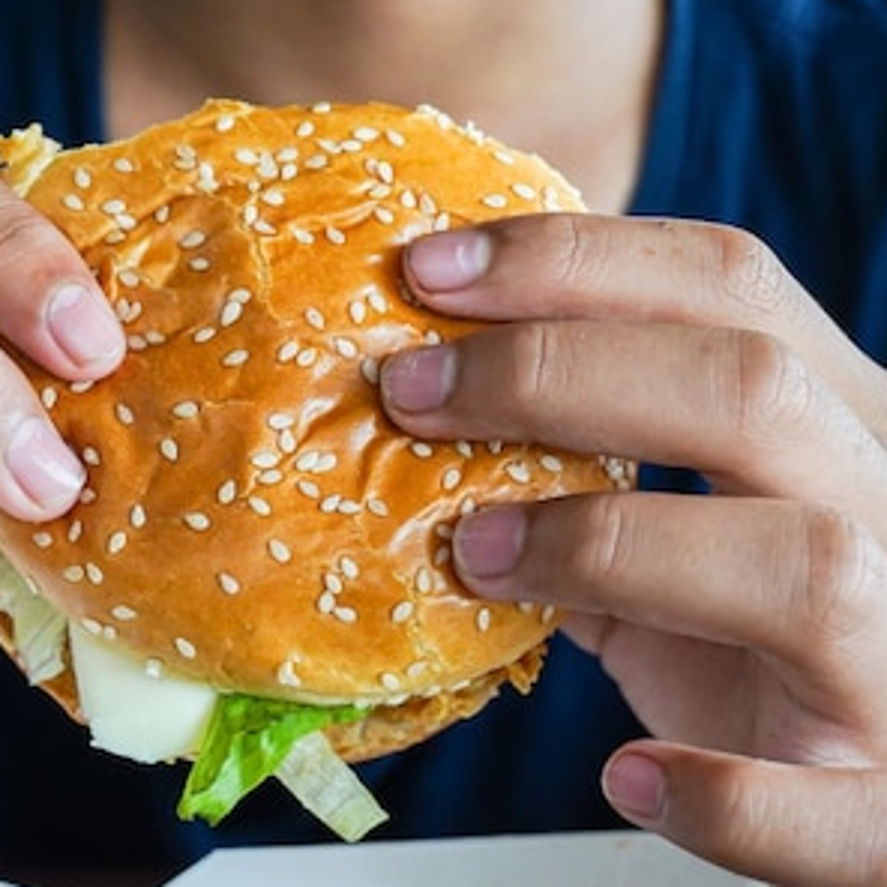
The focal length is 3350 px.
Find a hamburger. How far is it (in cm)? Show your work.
Location: (268, 453)
Opposite edges: (220, 819), (280, 112)
Span in pixels = sqrt((280 - 220)^2 + (819 - 112)^2) = 710 px
Real span: about 11.5 cm
Distance = focal length * real span / span in pixels = 3350 * 11.5 / 710 = 54.3 cm
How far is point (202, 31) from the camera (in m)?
0.751
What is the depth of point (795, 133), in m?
0.732
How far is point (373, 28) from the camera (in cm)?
73.7
